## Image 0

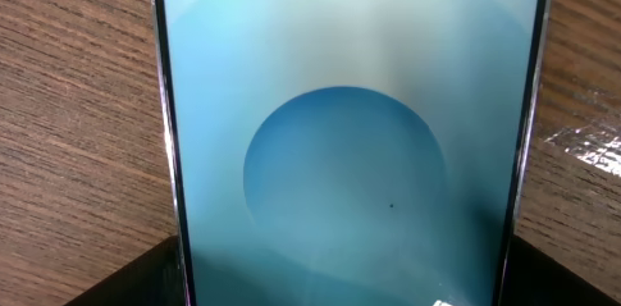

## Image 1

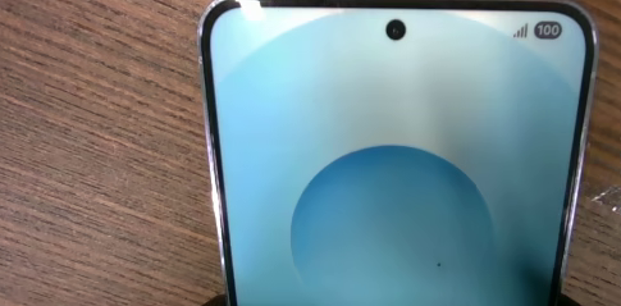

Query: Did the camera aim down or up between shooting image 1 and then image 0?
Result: down
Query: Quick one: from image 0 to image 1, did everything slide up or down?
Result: down
